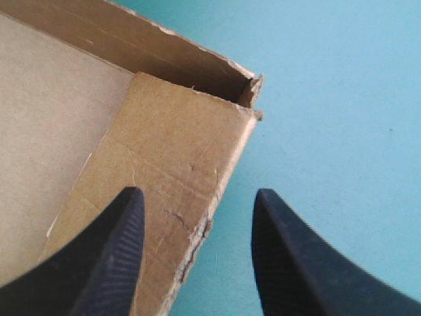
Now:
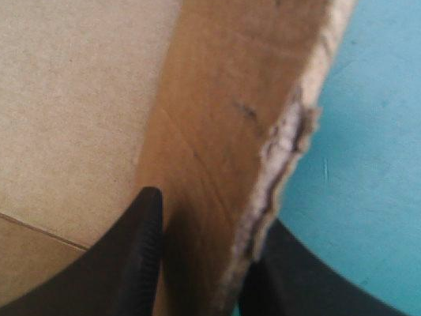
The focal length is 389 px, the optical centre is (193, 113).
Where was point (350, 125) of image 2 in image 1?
[237, 233]
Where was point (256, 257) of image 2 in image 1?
on the gripper
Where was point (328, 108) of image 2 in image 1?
[226, 221]
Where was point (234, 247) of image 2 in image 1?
[169, 281]
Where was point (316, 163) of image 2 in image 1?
[215, 256]
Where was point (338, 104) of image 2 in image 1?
[232, 219]
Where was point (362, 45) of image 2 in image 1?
[248, 185]
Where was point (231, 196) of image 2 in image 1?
[170, 257]
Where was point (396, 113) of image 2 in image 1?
hidden
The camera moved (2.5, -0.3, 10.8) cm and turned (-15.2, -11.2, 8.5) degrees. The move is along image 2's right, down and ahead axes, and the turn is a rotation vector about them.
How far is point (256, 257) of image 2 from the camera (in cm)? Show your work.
Same point in image 1: it moves with the camera, so can't triangulate
Depth: about 8.4 cm
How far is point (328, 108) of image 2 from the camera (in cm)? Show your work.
Same point in image 1: (226, 221)
Lens distortion: small
Corrected for the turn = (226, 221) rotated by (15.2, 11.2, -8.5) degrees = (311, 106)
Disparity in x = 311 - 328 = -17 px
Pixels from centre = 311 - 193 = 118 px
Depth = (focal length * move right - pixels from centre * move ahead) / disparity = (389 * 2.5 - 118 * 10.8) / (-17) = (972.5 - 1274.4) / (-17) = -301.9 / (-17) = 17.8 cm
